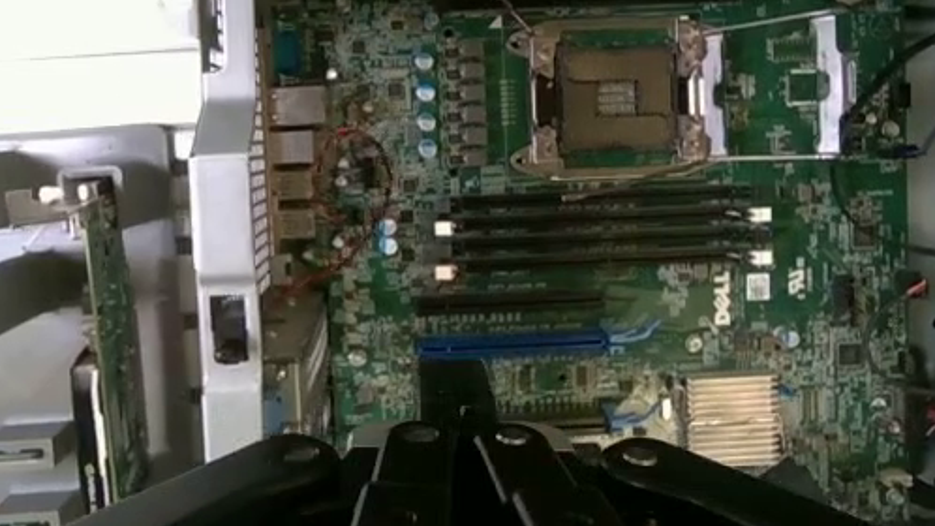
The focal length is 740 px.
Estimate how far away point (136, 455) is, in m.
0.33
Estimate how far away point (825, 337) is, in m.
0.37
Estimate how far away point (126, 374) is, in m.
0.33
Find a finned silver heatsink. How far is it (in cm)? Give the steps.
Position in the image: (735, 423)
Edge pixels: (688, 420), (780, 420)
Apparent size = 780 − 688 = 92 px
Real size ≈ 4.6 cm
Distance = focal length × real size / apparent size = 740 × 4.6 / 92 = 37.0 cm
